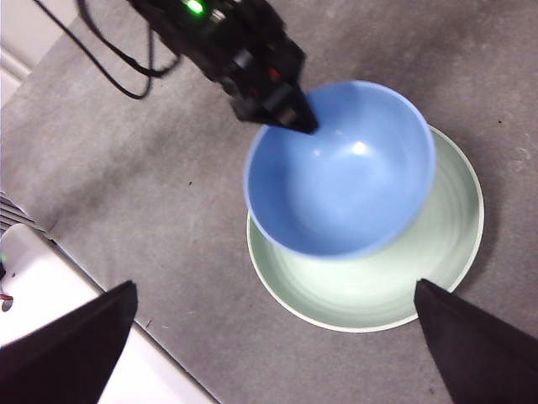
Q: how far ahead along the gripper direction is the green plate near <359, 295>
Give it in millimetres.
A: 158mm
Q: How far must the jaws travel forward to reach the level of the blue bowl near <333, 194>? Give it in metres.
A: 0.203m
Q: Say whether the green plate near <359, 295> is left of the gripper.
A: No
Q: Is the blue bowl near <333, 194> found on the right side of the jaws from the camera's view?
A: Yes
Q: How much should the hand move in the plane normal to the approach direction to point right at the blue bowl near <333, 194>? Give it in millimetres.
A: 49mm right / 41mm down
